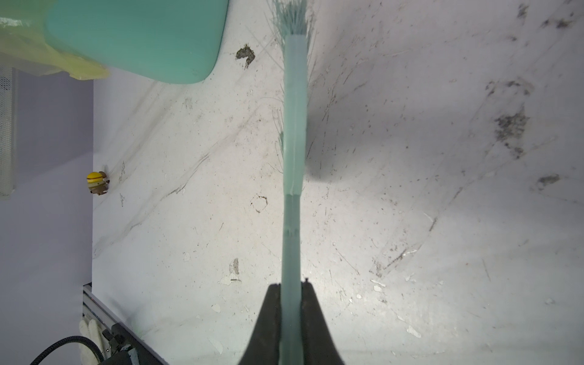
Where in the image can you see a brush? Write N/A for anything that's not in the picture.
<294, 126>
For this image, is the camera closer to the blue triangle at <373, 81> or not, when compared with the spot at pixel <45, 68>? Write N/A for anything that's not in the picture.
N/A
